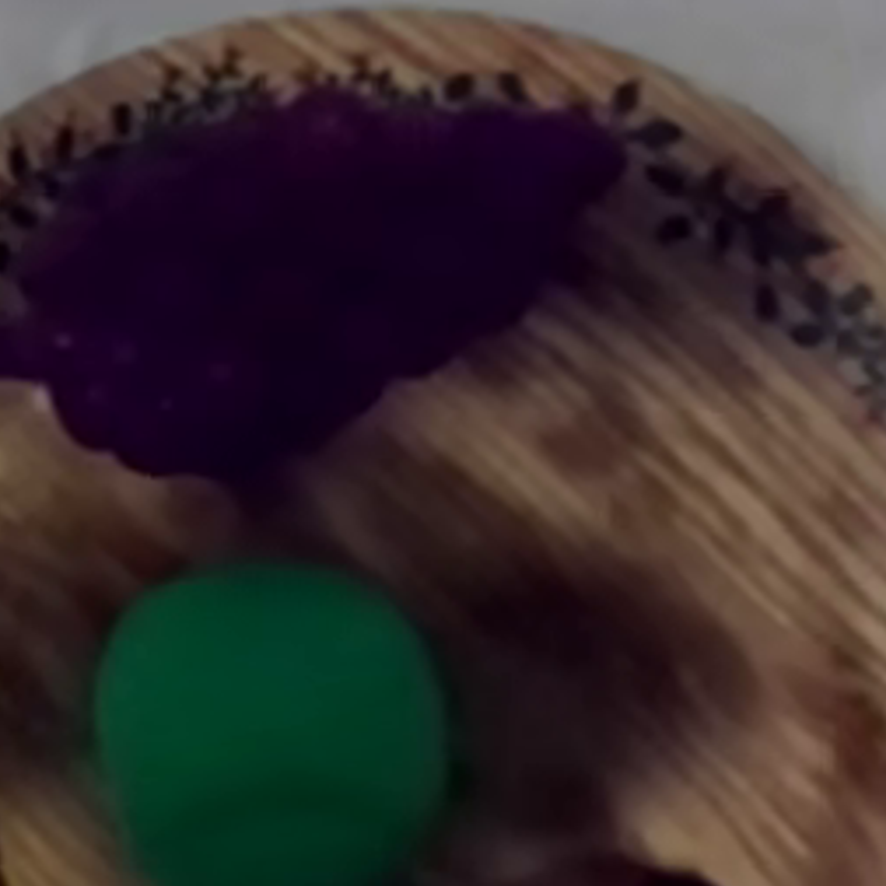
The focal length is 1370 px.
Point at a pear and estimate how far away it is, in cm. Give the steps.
Location: (274, 758)
Opposite edges: (134, 605), (402, 873)
Size in pixels = √((402 − 134)² + (873 − 605)²) = 379 px
Physical size ≈ 6.4 cm
Distance = focal length × physical size / size in pixels = 1370 × 6.4 / 379 = 23.1 cm
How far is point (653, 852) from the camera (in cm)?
26.0
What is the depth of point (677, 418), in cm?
25.0
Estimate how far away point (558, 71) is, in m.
0.245
